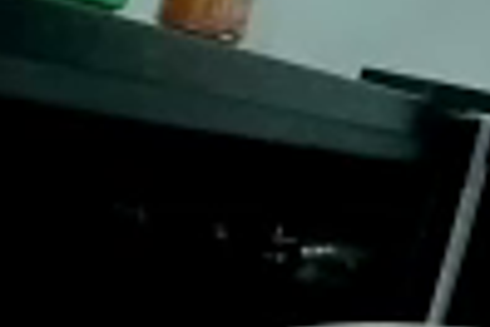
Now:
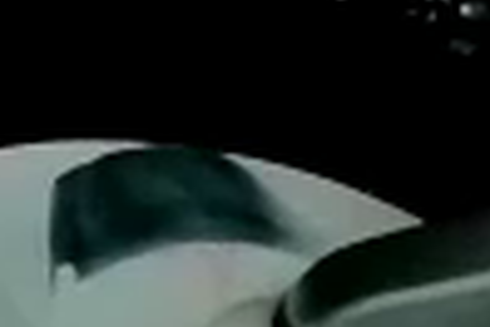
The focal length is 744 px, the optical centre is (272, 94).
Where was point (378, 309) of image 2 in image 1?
moved
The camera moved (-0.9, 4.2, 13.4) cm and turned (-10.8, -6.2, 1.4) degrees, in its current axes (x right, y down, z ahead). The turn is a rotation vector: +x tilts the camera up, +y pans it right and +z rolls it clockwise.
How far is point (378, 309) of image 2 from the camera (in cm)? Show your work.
Same point in image 1: it moved, so can't triangulate
Estimated depth ≈ 13.7 cm
